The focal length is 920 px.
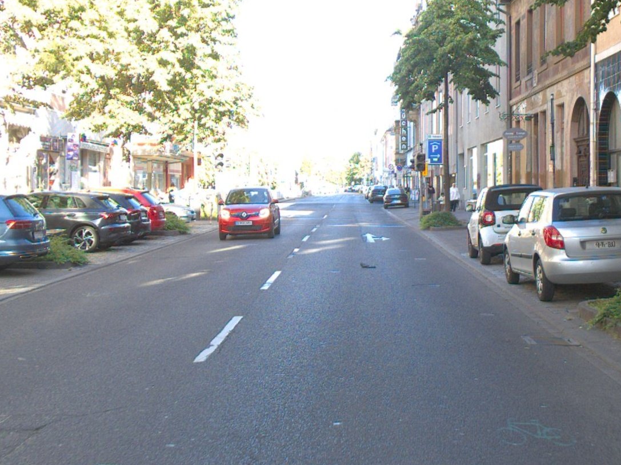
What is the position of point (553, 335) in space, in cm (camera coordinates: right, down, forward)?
(265, 107, 993)

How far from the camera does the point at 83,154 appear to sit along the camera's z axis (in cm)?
4405

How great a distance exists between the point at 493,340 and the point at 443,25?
23.1 meters

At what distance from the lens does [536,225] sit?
13106 millimetres

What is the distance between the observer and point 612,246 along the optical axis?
1219 cm

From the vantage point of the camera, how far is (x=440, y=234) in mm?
28487

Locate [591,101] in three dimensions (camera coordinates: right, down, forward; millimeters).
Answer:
(7632, -3376, 24480)

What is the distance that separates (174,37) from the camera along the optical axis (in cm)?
2876

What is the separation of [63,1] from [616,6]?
1170 cm

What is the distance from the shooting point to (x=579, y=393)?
7059 millimetres

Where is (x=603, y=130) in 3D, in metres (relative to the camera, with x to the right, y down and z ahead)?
(7.83, -2.61, 24.18)

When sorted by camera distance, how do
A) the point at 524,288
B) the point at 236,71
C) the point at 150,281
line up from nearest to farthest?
the point at 524,288 → the point at 150,281 → the point at 236,71

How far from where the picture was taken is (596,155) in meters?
24.5

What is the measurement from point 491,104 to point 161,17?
18.8 metres

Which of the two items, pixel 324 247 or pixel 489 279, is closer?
pixel 489 279

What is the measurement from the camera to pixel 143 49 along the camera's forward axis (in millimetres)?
29012

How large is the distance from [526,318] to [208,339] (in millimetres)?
4108

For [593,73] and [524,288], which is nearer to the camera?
[524,288]

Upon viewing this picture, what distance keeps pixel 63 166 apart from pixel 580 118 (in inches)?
908

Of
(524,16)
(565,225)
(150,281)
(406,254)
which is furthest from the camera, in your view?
(524,16)

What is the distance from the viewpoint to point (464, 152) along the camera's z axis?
180 ft

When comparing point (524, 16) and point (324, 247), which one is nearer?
point (324, 247)

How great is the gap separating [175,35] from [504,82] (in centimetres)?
1546
